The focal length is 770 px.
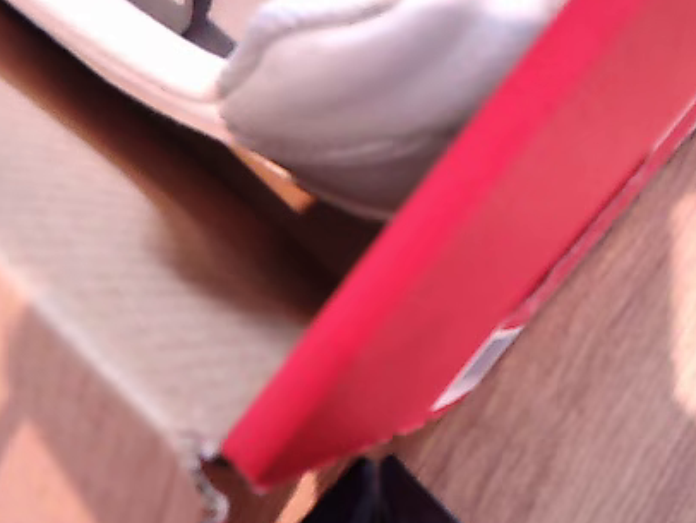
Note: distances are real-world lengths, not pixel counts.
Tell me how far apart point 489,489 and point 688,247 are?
7.1cm

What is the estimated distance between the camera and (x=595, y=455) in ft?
0.565

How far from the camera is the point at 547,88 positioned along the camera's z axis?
2.89 inches

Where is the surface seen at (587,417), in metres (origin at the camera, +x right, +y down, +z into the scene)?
(0.054, 0.035, 0.173)

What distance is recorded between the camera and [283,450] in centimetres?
8.3

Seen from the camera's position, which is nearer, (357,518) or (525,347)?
(357,518)

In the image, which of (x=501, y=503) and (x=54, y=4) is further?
(x=501, y=503)

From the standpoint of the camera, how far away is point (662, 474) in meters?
0.167

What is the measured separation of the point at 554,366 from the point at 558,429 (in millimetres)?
15

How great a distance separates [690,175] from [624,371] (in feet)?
0.147

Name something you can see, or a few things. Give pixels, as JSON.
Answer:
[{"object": "white shoes", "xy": [372, 45]}]

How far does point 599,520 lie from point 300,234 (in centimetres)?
9.8

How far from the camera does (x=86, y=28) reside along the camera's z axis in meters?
0.125

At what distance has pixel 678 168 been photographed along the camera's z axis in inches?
6.70

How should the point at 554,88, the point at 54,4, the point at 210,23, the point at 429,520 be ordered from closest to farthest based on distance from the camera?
the point at 554,88
the point at 429,520
the point at 54,4
the point at 210,23

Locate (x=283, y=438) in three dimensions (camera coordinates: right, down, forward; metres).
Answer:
(-0.007, 0.019, 0.082)

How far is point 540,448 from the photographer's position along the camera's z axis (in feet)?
0.579

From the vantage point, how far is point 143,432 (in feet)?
0.281
